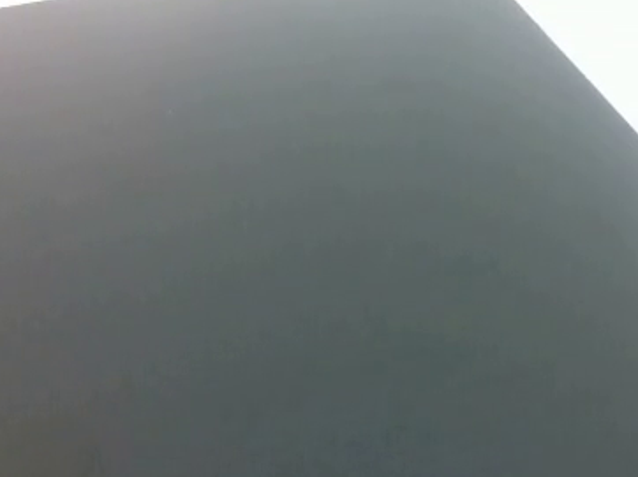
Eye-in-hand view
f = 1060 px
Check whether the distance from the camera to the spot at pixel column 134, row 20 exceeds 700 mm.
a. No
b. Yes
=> a
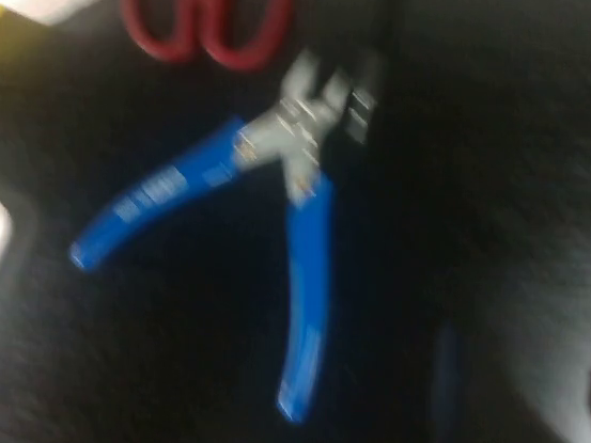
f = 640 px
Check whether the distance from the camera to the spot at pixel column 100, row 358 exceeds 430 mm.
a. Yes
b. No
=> b
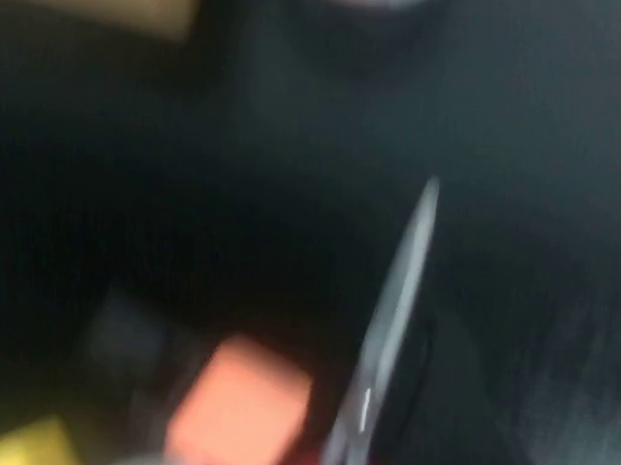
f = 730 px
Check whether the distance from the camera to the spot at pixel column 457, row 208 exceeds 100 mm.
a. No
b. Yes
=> b
